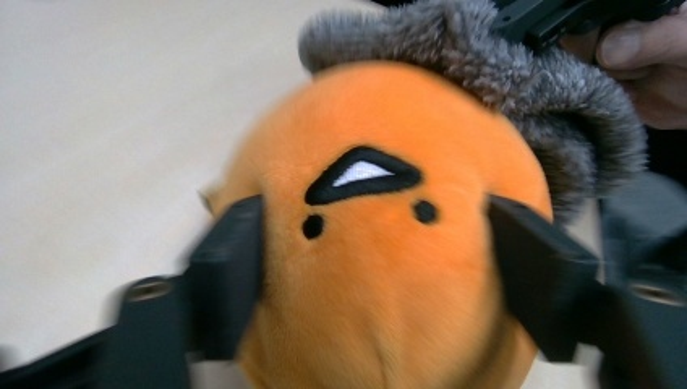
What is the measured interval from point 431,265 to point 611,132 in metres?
0.107

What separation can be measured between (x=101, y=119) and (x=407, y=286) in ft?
0.668

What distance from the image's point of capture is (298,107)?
0.099 m

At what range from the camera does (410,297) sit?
90 millimetres

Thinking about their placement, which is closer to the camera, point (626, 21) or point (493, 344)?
point (493, 344)

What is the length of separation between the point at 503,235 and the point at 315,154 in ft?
0.166

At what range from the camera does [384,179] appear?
0.086m

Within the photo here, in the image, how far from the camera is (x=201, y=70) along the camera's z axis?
25.5 cm

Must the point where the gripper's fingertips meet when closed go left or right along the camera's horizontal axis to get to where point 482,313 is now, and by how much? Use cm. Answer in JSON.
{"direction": "right", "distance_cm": 2.3}

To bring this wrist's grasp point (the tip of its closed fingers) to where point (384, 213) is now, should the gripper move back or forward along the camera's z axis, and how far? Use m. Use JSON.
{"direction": "back", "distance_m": 0.023}

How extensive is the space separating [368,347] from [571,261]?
1.70 inches

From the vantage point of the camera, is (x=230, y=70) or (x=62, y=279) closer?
(x=62, y=279)

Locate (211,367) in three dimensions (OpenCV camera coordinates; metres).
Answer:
(-0.048, 0.062, 0.126)

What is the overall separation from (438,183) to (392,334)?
0.039 meters

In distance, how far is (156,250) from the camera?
15.9cm

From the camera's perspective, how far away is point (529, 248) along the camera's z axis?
0.076 metres

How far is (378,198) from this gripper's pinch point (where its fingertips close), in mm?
30

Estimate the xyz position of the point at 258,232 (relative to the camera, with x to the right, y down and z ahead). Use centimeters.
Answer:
(-2.0, 0.9, 8.2)

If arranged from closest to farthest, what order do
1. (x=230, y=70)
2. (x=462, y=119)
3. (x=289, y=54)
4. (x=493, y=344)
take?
(x=493, y=344) < (x=462, y=119) < (x=230, y=70) < (x=289, y=54)

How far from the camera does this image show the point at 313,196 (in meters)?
0.086

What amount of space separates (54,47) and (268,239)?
25.3 cm

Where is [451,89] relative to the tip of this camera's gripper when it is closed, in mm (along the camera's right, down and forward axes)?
(28, -44, 9)

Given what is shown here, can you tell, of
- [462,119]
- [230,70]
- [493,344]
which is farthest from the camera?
[230,70]

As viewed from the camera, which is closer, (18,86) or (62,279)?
(62,279)

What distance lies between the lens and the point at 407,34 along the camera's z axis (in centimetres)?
12.9

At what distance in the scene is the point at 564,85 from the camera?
12.9 centimetres

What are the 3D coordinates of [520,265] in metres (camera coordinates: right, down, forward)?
(0.040, 0.016, 0.079)
